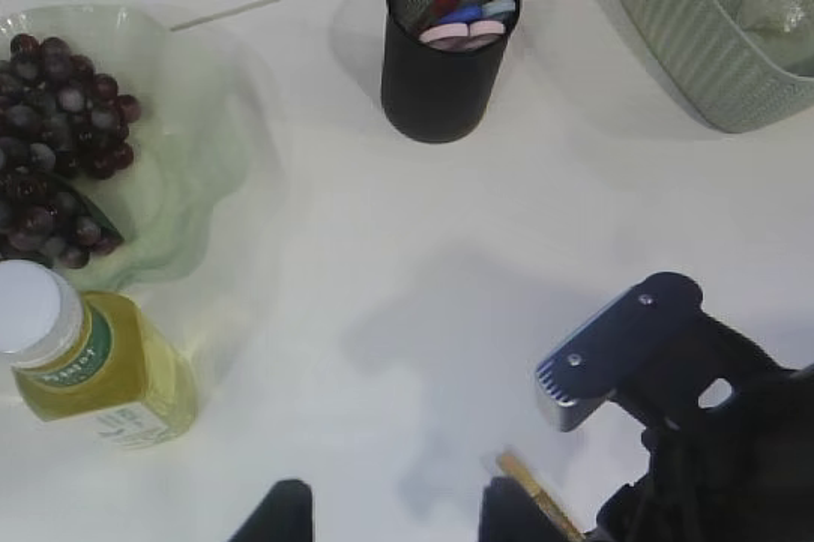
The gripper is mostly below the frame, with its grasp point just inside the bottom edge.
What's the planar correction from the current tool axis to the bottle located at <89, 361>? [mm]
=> It's 132 mm to the left and 55 mm down.
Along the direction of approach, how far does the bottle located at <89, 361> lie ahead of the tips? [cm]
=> Estimated 19.8 cm.
